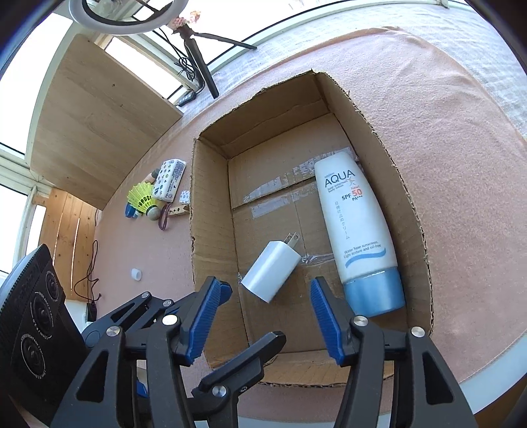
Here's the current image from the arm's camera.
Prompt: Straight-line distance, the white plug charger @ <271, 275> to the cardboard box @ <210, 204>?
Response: Around 4.0 inches

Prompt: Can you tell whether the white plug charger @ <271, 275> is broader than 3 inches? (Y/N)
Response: N

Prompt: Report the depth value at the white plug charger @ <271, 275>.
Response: Around 6.6 inches

